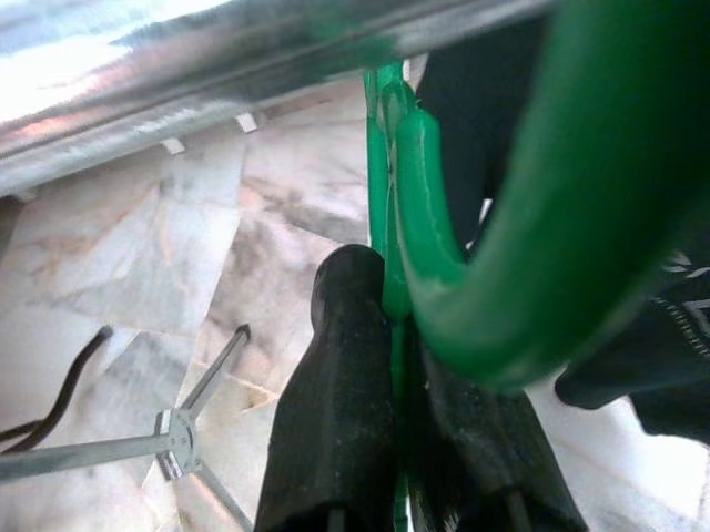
What's the distance to the hook at pixel (577, 198) from the camera position? I need it in m. Round it. -> 0.05
Measure pixel (170, 202) to the hook at pixel (577, 198), straight line. I need it in m. Round it. -> 1.10
How far do you reckon pixel (74, 239) is from pixel (453, 395)? I need it in m. Round it. -> 1.18
What's the as-the-crow-flies distance from pixel (316, 150) to pixel (396, 341)? I need it in m. Round it. -> 1.01
I want to know how far pixel (67, 243) is from the camera. I need it in m. Round it. -> 1.03
closer one? pixel (316, 150) / pixel (453, 395) -> pixel (453, 395)
Is pixel (396, 341) in front of pixel (74, 239), as seen from the camera? Reply YES or NO. -> YES.
What depth does the camera see pixel (170, 202) at? I need it in m. Round it. -> 1.04
